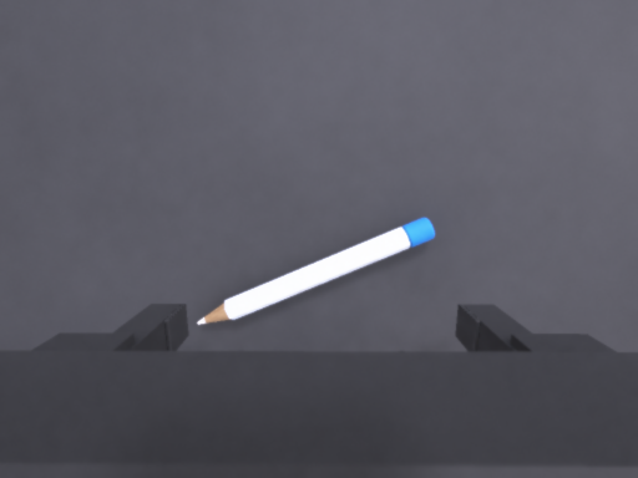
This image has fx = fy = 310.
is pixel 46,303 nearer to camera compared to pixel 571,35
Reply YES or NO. NO.
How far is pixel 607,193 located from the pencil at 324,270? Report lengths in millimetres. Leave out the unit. 133
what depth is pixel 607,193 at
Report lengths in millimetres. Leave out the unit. 142
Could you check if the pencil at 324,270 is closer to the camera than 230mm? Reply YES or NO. YES.
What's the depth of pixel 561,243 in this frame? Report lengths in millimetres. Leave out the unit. 147
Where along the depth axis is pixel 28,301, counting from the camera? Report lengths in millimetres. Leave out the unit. 156
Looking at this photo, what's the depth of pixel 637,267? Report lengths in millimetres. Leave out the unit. 148
